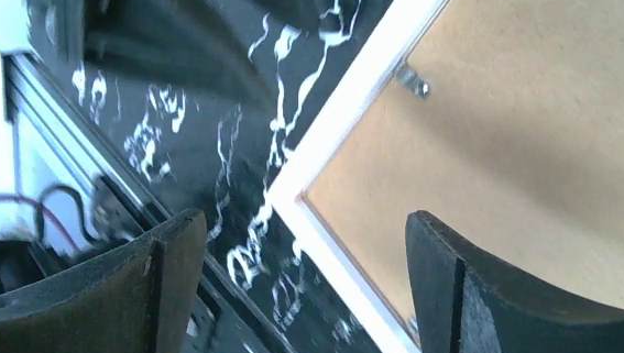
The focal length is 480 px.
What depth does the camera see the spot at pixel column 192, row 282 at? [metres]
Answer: Depth: 0.139 metres.
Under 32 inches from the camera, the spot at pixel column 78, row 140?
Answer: yes
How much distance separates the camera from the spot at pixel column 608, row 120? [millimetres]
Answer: 161 millimetres, roughly.
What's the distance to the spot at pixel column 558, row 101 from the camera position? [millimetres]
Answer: 170 millimetres from the camera.
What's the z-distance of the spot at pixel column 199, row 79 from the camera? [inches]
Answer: Roughly 7.7 inches.
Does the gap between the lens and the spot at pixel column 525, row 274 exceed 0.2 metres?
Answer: no
